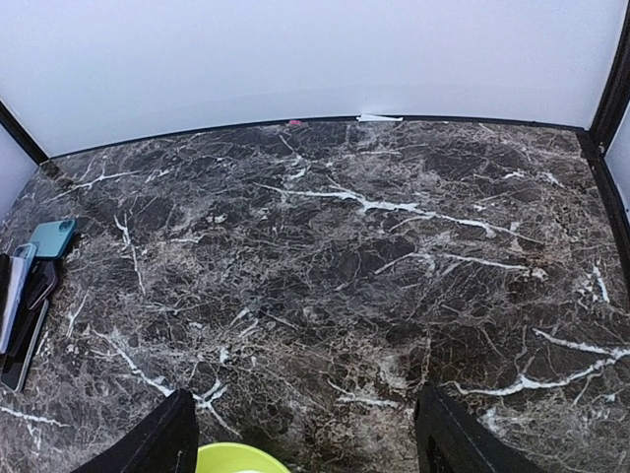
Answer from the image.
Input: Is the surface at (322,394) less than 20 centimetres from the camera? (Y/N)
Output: N
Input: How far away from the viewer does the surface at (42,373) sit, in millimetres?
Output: approximately 323 millimetres
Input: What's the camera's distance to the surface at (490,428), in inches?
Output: approximately 8.1 inches
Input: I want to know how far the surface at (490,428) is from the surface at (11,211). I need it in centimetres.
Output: approximately 94.8 centimetres
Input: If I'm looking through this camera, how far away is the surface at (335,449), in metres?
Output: approximately 0.227 metres
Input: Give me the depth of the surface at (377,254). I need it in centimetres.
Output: approximately 31.5 centimetres
